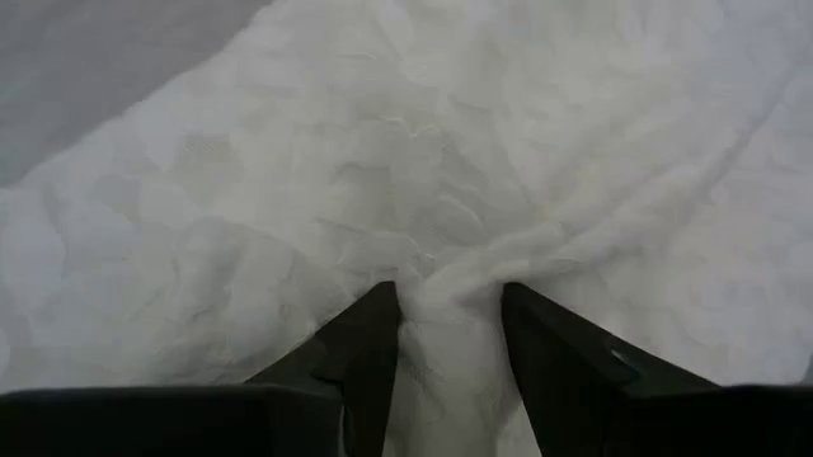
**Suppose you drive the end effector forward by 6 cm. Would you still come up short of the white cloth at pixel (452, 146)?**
No.

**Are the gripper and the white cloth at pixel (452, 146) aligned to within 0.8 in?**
No.

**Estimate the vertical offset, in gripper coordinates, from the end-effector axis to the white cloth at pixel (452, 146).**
3.8 cm up.

